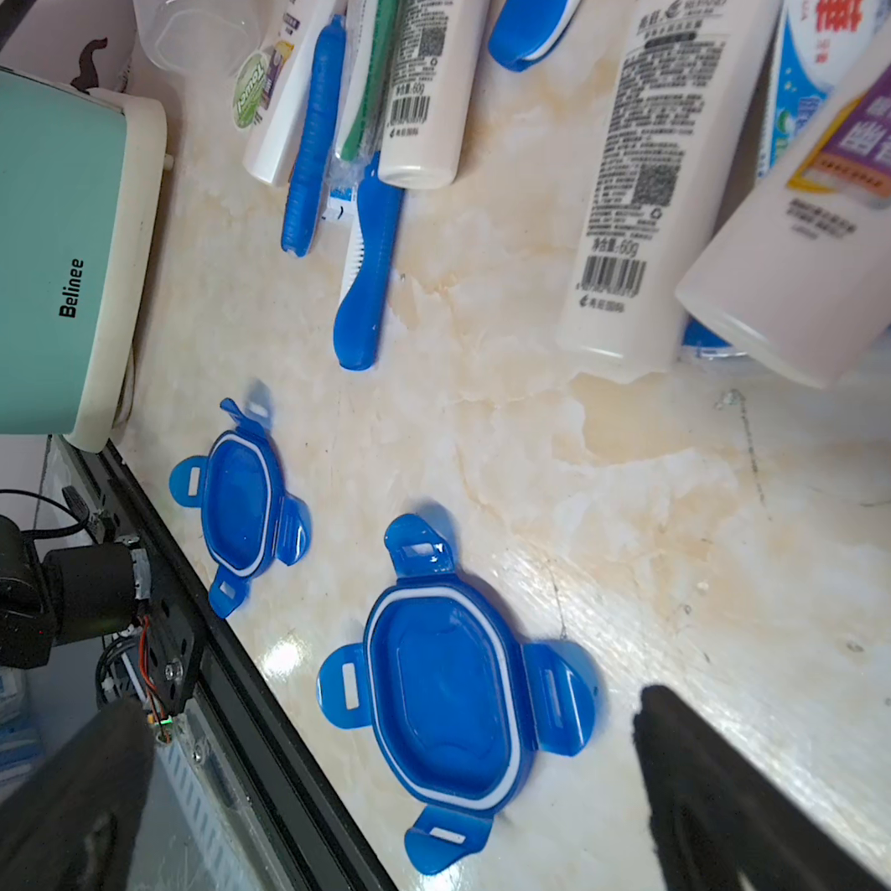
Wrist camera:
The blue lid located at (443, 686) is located 15.3 centimeters from the end effector's fingertips.
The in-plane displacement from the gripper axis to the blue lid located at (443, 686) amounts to 2.0 centimeters to the right and 11.5 centimeters down.
